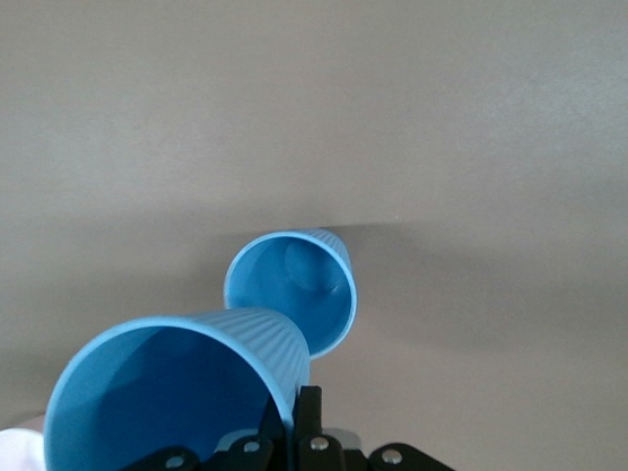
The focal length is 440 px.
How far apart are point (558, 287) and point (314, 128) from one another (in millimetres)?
229

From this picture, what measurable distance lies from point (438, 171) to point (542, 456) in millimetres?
261

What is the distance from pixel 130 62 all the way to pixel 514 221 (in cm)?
33.2

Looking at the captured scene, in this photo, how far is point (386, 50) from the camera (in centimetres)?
32.9

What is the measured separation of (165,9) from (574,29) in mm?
305

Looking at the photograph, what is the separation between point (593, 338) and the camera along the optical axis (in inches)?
13.28

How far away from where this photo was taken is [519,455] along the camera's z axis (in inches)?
14.38

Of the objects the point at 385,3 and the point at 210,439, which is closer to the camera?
the point at 210,439

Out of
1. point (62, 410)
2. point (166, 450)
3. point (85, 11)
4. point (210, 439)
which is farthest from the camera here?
point (85, 11)

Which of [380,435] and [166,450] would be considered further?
[380,435]

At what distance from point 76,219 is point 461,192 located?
0.332 m

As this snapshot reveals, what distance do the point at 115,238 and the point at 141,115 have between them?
0.362 ft

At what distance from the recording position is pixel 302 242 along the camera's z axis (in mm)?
339

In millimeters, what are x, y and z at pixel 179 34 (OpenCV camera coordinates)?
(-106, -159, 351)

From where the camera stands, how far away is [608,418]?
1.134ft

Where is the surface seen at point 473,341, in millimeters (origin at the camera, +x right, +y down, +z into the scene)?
(132, 88, 355)

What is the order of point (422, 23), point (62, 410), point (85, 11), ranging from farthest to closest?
1. point (85, 11)
2. point (422, 23)
3. point (62, 410)

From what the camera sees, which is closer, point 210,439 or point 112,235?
point 210,439

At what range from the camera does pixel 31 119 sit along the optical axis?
1.261 ft

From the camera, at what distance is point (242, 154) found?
0.360 meters

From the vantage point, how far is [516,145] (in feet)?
1.064

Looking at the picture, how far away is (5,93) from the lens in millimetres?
384

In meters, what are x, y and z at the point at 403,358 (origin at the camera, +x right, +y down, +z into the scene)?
(0.077, 0.105, 0.368)
